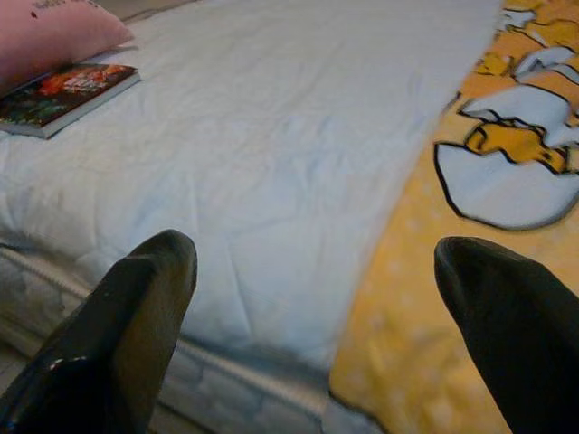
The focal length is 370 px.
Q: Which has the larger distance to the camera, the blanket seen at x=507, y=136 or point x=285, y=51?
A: point x=285, y=51
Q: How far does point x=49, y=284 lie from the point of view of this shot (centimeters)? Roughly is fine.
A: about 41 centimeters
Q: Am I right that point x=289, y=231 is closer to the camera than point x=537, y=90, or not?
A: yes
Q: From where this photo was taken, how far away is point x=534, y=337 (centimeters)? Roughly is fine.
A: about 7 centimeters
